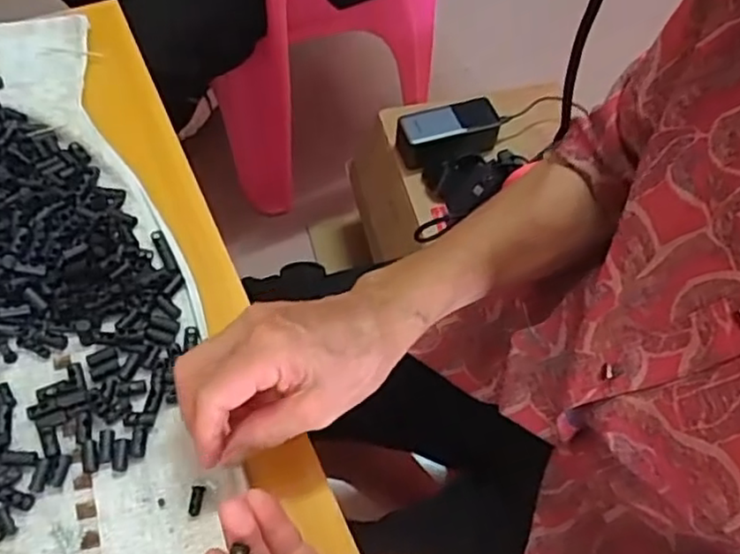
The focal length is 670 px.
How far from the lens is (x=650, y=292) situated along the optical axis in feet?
1.195

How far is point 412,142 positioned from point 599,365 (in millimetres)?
515

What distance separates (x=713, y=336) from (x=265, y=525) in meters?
0.241

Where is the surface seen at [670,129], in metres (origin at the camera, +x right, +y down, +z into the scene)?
(0.155, -0.076, 0.344)

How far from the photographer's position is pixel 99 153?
1.687 ft

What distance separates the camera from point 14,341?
0.430 metres

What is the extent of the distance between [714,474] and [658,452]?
2.9 centimetres

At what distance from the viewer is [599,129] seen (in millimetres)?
436

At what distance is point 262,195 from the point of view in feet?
3.547

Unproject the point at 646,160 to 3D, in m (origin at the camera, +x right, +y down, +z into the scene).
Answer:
(0.151, -0.063, 0.363)

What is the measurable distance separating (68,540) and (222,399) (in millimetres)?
131

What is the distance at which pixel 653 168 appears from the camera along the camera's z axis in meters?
0.358

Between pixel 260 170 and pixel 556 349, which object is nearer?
pixel 556 349

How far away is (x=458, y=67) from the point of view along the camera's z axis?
1.908 meters

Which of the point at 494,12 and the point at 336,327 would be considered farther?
the point at 494,12

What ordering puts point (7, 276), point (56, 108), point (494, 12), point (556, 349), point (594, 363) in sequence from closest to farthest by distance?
point (594, 363)
point (7, 276)
point (556, 349)
point (56, 108)
point (494, 12)

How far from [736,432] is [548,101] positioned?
2.237 feet

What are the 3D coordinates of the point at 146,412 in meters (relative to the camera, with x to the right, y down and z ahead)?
(-0.138, 0.083, 0.410)

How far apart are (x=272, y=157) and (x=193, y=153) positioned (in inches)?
6.26

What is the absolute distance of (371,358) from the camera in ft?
1.188

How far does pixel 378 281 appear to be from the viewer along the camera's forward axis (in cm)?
39.6

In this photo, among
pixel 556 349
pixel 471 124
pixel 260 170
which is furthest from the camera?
pixel 260 170

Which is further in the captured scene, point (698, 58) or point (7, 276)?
point (7, 276)
